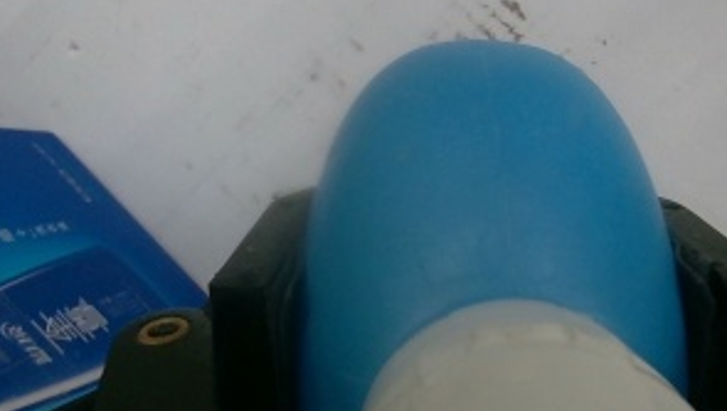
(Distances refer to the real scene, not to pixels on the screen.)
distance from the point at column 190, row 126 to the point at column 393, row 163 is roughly twenty-eight centimetres
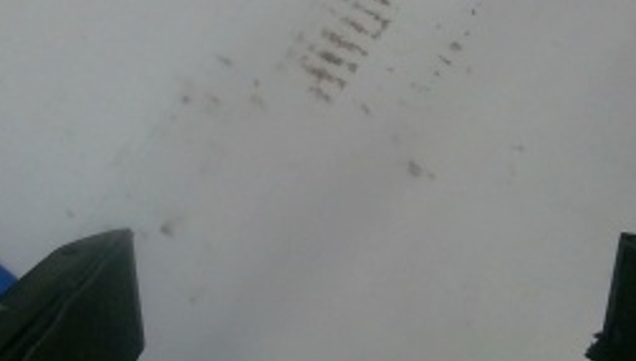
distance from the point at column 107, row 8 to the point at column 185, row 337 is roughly twenty centimetres
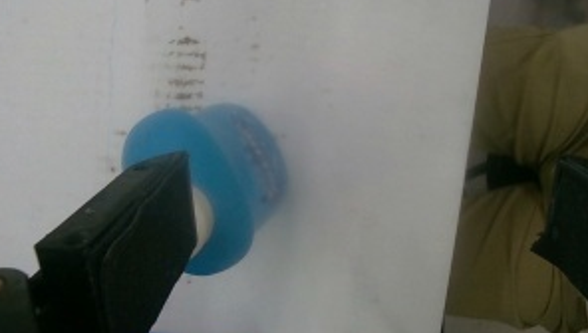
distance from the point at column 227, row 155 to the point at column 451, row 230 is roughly twenty-three centimetres
